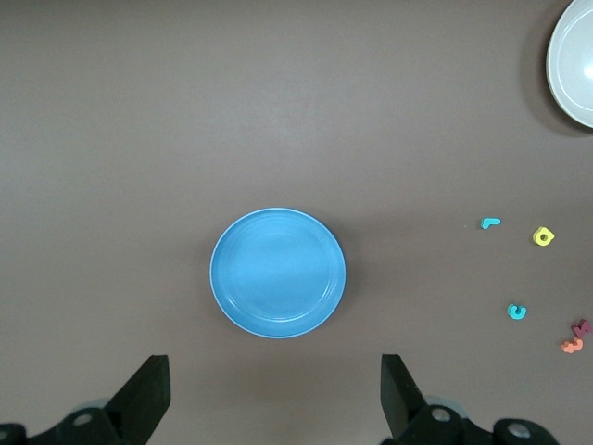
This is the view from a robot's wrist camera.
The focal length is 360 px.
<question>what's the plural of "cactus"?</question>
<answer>cacti or cactuses</answer>
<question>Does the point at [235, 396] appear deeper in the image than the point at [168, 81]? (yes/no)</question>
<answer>Yes</answer>
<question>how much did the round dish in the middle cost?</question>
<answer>can't tell from the photo</answer>
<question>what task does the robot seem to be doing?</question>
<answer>unclear, maybe sorting small pieces onto a plate</answer>
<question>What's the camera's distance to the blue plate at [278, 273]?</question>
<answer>0.541 metres</answer>
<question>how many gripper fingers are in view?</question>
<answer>two</answer>
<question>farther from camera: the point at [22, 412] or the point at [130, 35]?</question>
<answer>The point at [22, 412]</answer>
